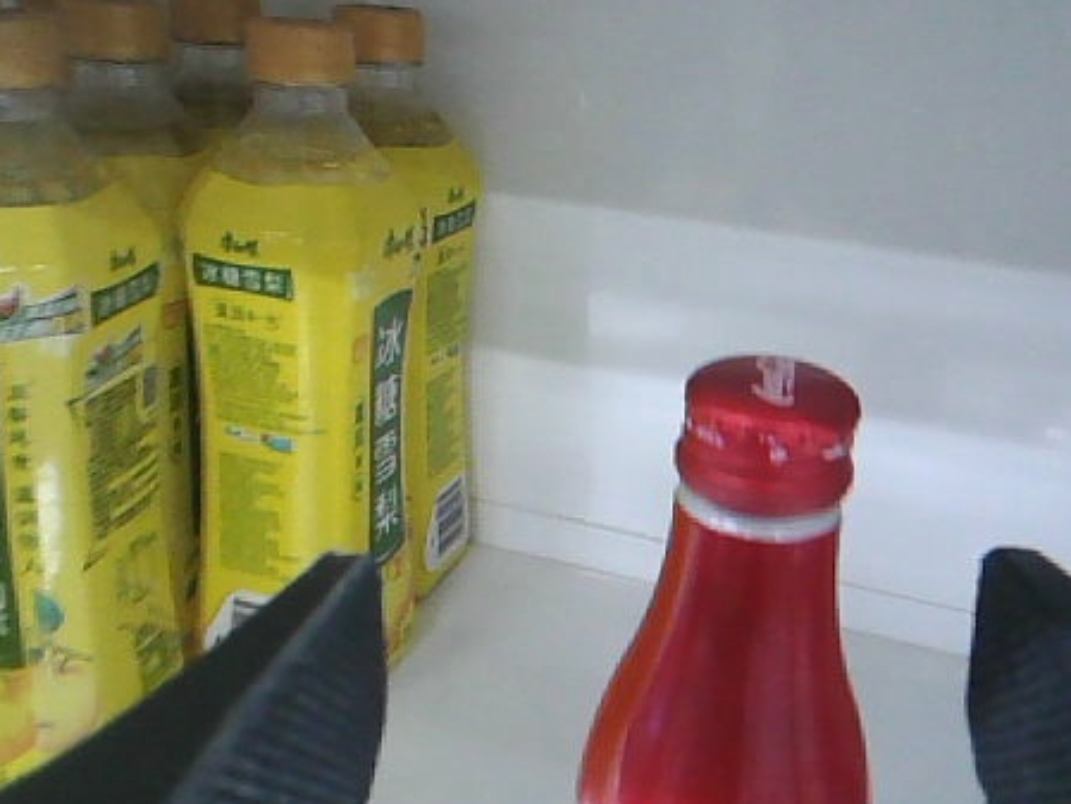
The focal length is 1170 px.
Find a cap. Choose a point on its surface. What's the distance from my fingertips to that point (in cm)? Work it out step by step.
Where the fingertips would meet: at (679, 640), depth: about 12.0 cm
Cap: at (766, 437), depth: about 17.5 cm
Ahead = object depth - fingertip depth = 17.5 - 12.0 = 5.5 cm
Right of the fingertips: about 1.3 cm
Down from the fingertips: about -1.7 cm
Total distance = sqrt(ahead^2 + right^2 + down^2) = sqrt(5.5^2 + 1.3^2 + (-1.7)^2) = 5.9 cm
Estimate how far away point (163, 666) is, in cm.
35.9
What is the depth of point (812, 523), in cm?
17.9
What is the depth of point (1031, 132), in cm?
38.4
